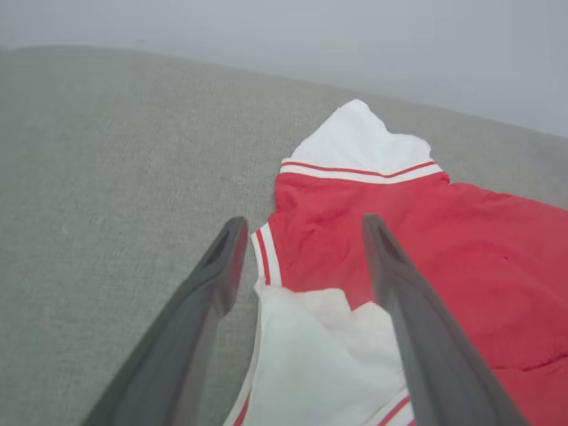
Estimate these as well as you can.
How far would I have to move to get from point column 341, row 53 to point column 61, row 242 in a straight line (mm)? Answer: Roughly 486 millimeters.
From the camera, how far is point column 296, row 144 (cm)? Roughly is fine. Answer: Roughly 30 centimeters.
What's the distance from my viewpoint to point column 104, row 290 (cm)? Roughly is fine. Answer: Roughly 20 centimeters.
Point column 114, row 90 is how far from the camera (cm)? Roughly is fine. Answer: Roughly 32 centimeters.
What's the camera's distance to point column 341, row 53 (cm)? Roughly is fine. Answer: Roughly 50 centimeters.
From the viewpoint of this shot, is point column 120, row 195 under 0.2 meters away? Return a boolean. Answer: False
